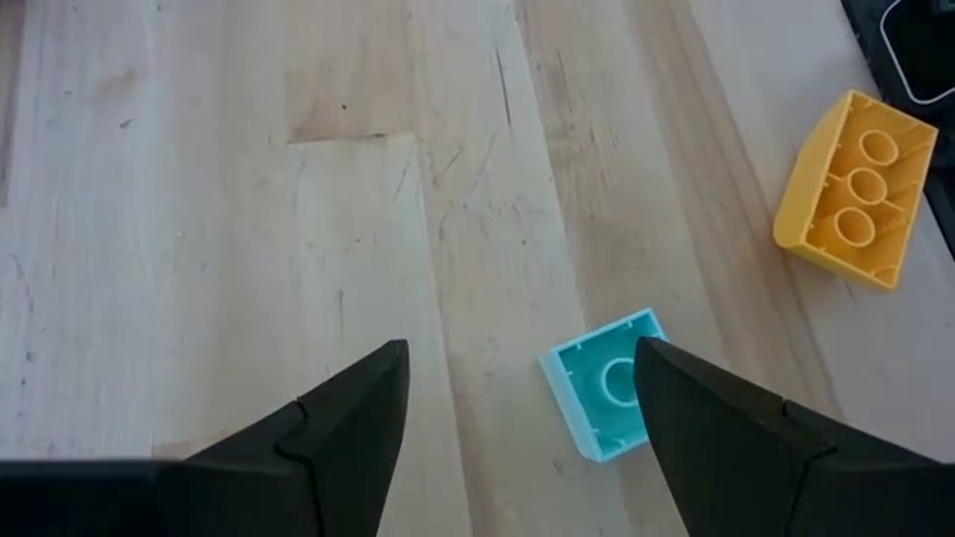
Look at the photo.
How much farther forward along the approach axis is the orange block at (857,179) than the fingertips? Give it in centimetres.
6.3
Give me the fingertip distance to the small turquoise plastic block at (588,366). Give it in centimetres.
3.1
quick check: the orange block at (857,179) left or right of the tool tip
right
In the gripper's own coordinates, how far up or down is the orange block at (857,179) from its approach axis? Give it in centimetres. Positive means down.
-3.1
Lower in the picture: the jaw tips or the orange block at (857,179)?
the jaw tips
